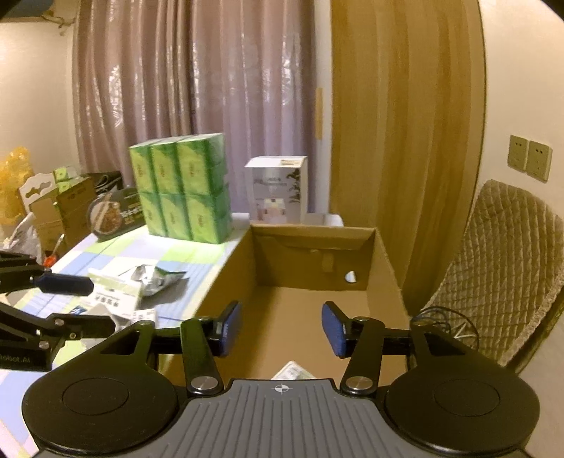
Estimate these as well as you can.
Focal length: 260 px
Let me know the depth of the spot at pixel (267, 276). Roughly is fine.
about 480 mm
So how far is the spot at pixel (458, 322) from the spot at pixel (267, 276)? Roughly is fine.
about 580 mm
Looking at this photo, what's the depth of the spot at pixel (377, 143)? Roughly is fine.
about 663 mm
Can you tell how far the spot at pixel (502, 209) is from the camera? Roughly is fine.
about 493 mm
What is the distance between the camera and the spot at pixel (190, 124)? Roughly is fine.
about 1403 mm
